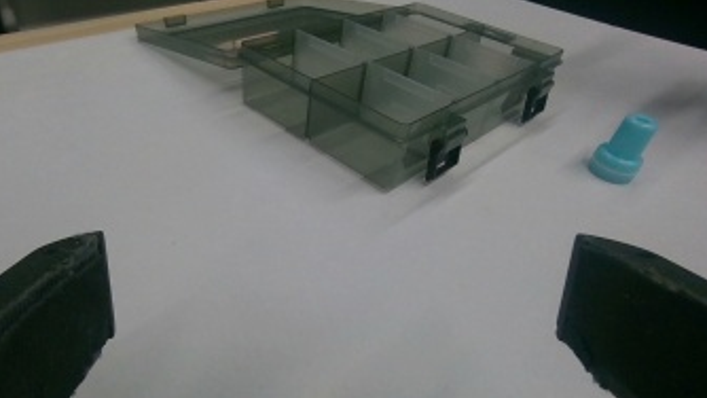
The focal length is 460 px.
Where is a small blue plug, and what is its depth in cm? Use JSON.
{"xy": [617, 161], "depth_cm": 27.2}
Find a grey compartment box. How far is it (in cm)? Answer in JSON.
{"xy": [388, 83], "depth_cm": 27.4}
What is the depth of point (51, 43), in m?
0.363
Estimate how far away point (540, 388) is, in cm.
16.9
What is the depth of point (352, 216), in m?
0.234
